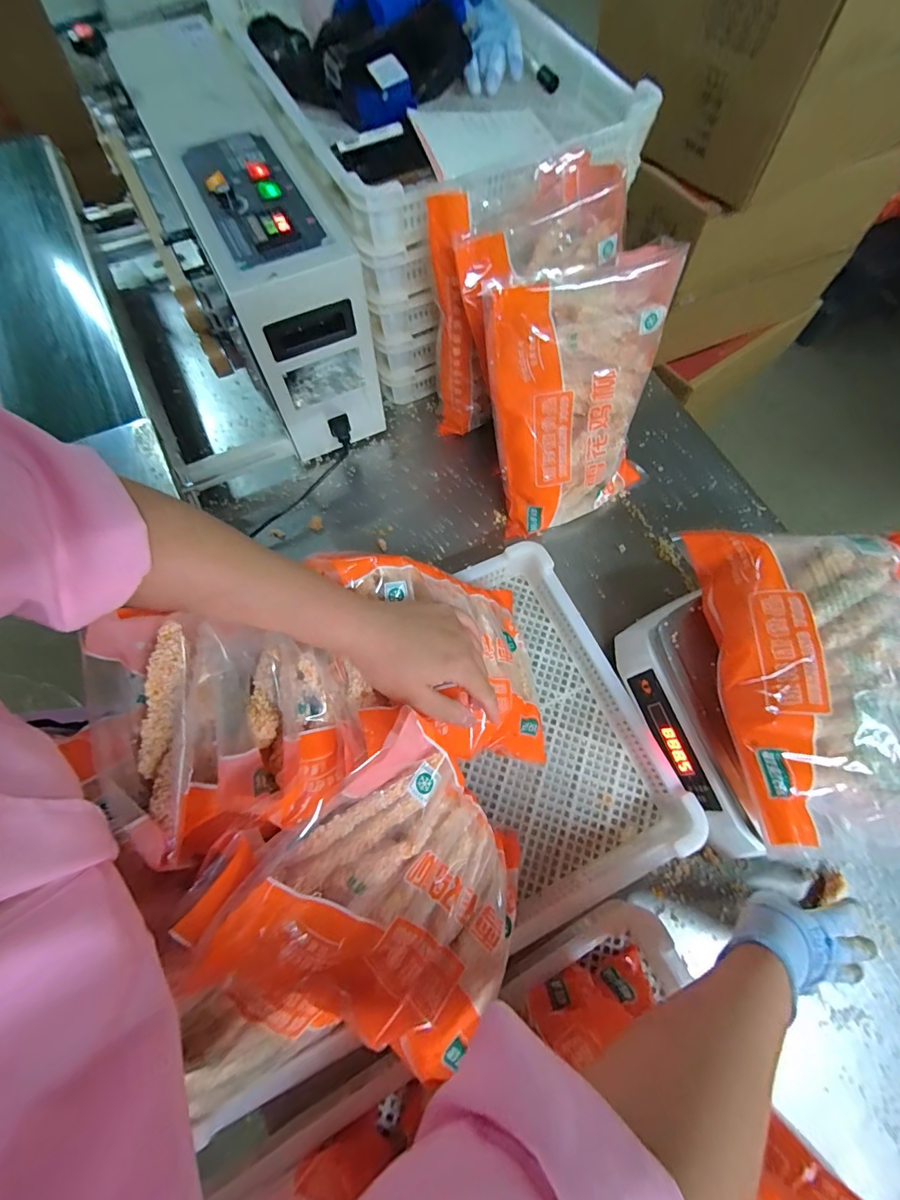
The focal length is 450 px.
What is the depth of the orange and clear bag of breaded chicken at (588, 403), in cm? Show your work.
Edges: (686, 245), (508, 536)
Actual size: about 42.6 cm
Apparent size = sqrt((686 - 508)^2 + (536 - 245)^2) = 341 px
Depth = focal length * actual size / apparent size = 450 * 42.6 / 341 = 56.2 cm
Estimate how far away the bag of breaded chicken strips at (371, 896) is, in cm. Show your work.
Edges: (416, 717), (241, 1014)
Actual size: about 27.4 cm
Apparent size = sqrt((416 - 241)^2 + (1014 - 717)^2) = 345 px
Depth = focal length * actual size / apparent size = 450 * 27.4 / 345 = 35.7 cm
